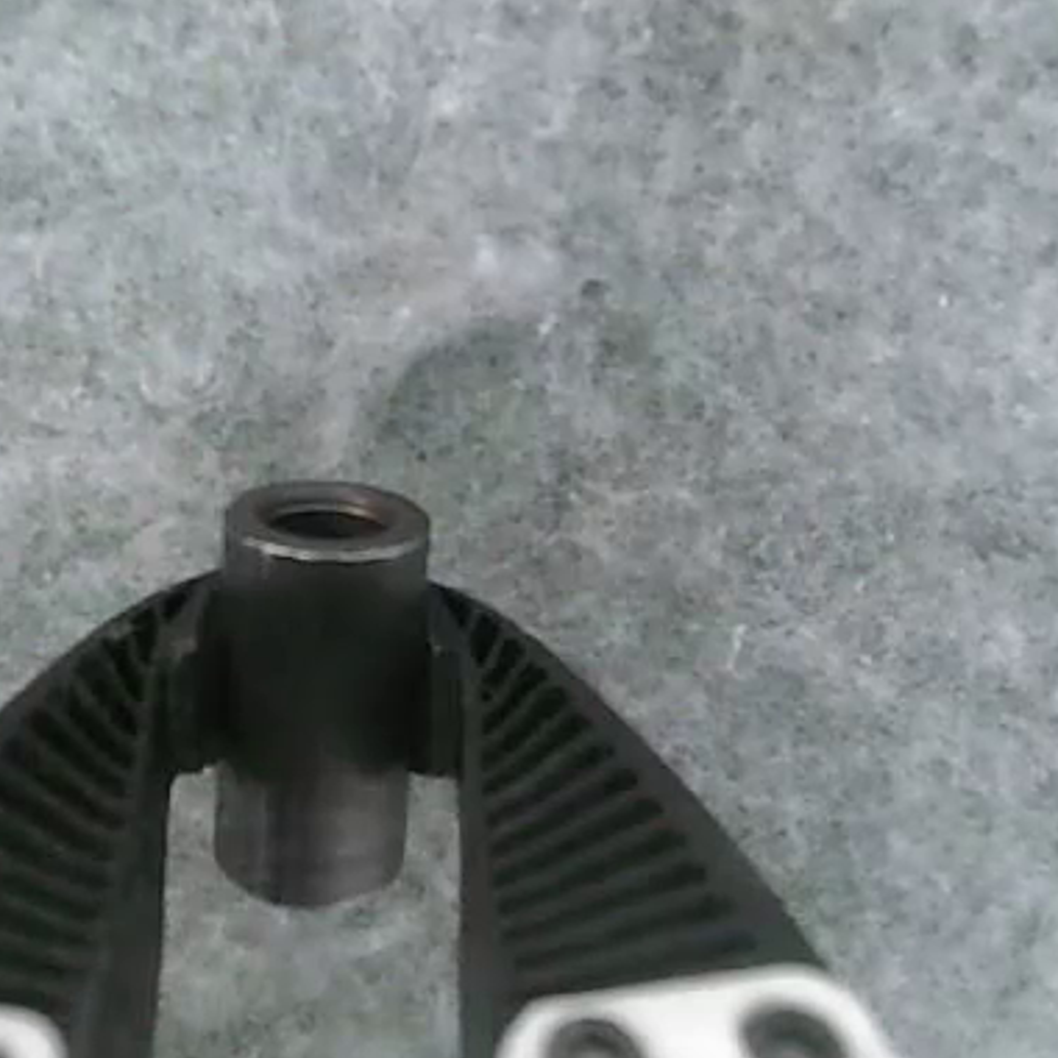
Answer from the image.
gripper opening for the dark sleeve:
0.02 metres
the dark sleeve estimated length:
0.04 metres
